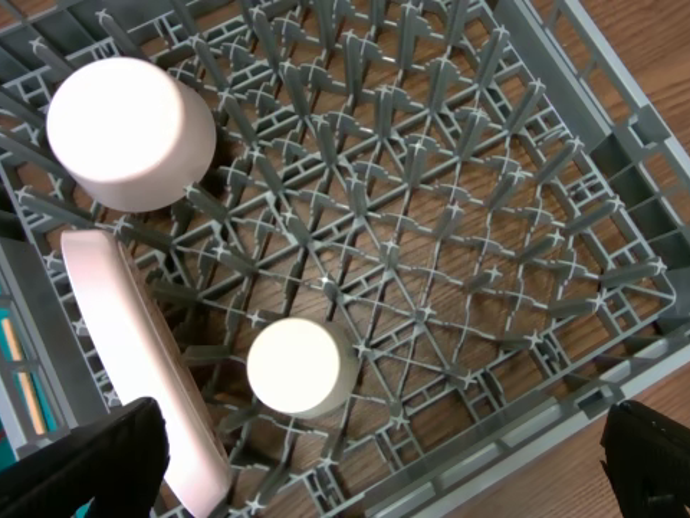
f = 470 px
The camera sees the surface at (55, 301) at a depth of 40.9 centimeters.
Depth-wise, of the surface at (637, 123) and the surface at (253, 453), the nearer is the surface at (637, 123).
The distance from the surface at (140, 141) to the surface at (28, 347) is 16.9 centimeters.
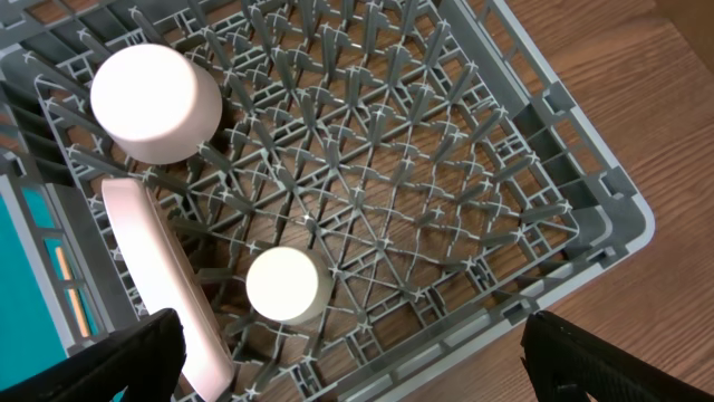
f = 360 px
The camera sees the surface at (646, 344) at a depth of 39.2 centimeters.
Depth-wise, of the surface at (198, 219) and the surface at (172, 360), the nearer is the surface at (172, 360).
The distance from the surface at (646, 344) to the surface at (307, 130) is 44.3 centimeters.
